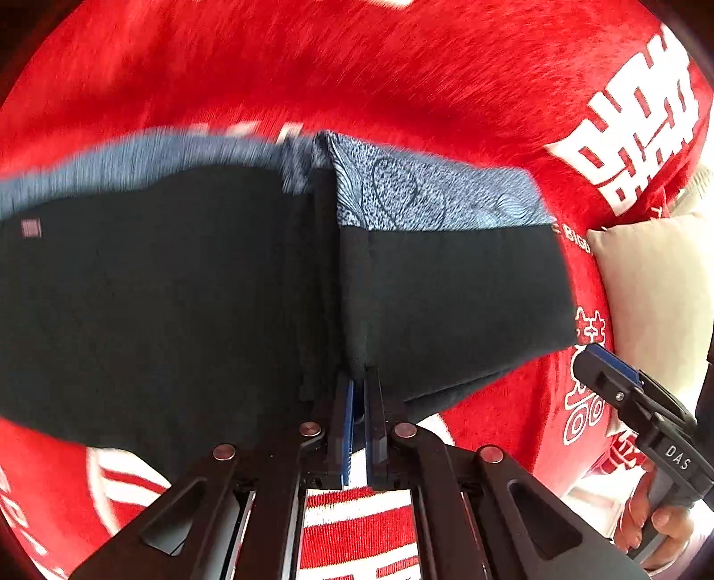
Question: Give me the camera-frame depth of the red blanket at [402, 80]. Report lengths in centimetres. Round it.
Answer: 16 centimetres

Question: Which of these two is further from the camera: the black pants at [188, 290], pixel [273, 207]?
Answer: Pixel [273, 207]

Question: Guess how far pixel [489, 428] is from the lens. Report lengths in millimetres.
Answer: 169 millimetres

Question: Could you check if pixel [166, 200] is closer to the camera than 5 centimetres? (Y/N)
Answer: N

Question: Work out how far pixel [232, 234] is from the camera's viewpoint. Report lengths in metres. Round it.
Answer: 0.13 metres

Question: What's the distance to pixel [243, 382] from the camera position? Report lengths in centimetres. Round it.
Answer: 12 centimetres

